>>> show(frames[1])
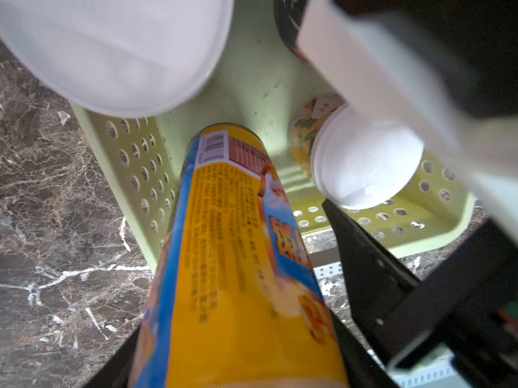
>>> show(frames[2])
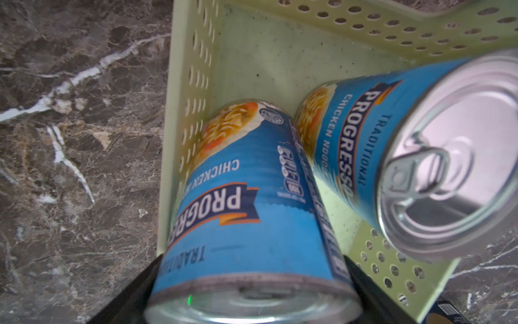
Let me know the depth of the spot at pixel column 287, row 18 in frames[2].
Roughly 14.5 cm.

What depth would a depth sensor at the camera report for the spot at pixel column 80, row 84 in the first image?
Roughly 6.1 cm.

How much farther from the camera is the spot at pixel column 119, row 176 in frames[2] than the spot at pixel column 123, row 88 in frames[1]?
10.5 cm.

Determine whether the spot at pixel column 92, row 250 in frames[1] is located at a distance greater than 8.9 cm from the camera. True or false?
True.

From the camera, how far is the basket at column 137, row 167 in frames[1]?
Roughly 12.9 cm.

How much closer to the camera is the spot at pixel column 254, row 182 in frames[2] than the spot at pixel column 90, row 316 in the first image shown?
16.6 cm.

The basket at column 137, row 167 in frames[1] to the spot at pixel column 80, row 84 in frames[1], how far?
Roughly 7.3 cm.

